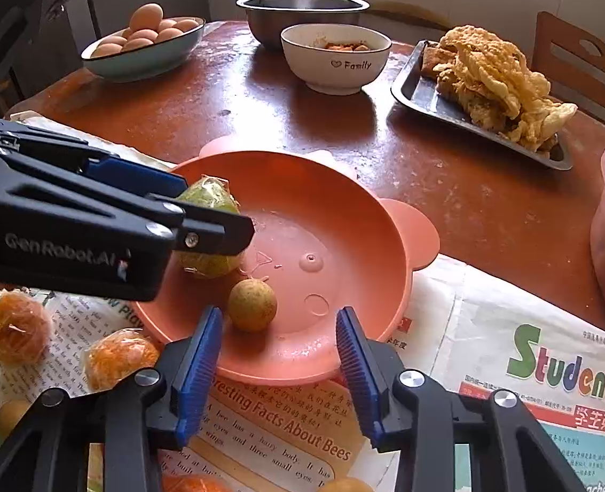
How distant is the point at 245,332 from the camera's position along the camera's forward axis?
0.150m

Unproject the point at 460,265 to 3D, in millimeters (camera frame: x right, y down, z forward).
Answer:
(95, 12, 180)

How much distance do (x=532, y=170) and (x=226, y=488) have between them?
1.098 feet

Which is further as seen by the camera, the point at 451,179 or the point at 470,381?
the point at 451,179

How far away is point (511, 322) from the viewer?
15.4 cm

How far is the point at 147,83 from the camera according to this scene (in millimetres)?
343

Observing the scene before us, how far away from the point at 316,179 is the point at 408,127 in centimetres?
14.1

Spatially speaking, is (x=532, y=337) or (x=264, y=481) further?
(x=532, y=337)

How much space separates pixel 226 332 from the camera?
0.494 feet

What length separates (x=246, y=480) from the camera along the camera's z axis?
112 mm

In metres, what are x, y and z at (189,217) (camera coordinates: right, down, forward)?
(-0.041, -0.010, 0.114)

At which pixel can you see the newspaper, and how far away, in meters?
(282,422), 0.129 meters

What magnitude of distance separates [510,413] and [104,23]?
3.249 feet

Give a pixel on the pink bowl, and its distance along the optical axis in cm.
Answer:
[352, 225], 18.3 cm

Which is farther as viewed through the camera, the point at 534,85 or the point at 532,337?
the point at 534,85

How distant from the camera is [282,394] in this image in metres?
0.137

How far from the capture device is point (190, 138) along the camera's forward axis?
260mm

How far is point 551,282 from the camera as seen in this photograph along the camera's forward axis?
0.177 metres

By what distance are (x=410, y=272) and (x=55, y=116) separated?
1.433 ft

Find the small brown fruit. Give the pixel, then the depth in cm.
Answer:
(253, 305), 14.1 cm
